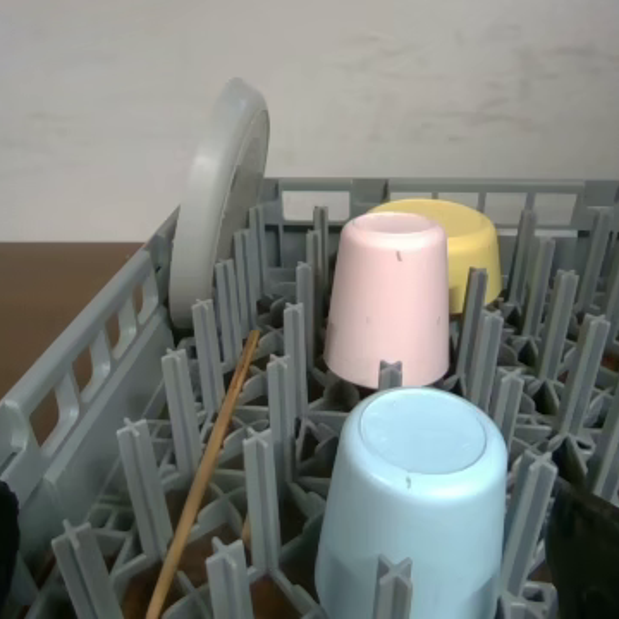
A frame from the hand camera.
**Do I correct left or right to get aligned with the pink cup near x=389, y=301?**
Right

**Along the tool's pointing axis, how far past the tip is the pink cup near x=389, y=301?**
Approx. 199 mm

